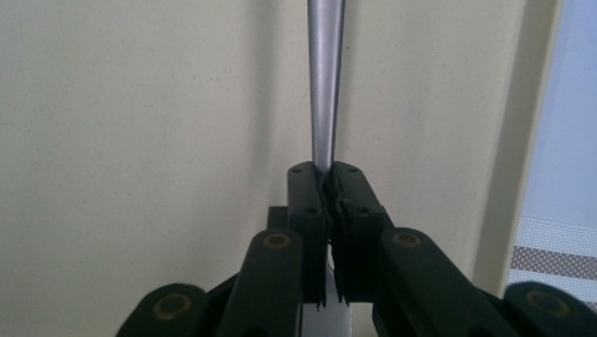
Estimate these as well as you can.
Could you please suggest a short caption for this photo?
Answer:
Black gripper grasping a slim metal object
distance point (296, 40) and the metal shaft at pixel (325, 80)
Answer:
0.060 m
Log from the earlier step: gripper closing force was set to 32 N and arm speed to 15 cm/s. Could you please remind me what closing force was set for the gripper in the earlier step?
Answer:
The gripper closing force was set to 32 N.
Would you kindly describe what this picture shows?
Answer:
A black two-fingered gripper is holding a slim, silvery metal object in front of a plain, pale beige surface.
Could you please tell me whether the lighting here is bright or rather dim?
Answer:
Rather dim
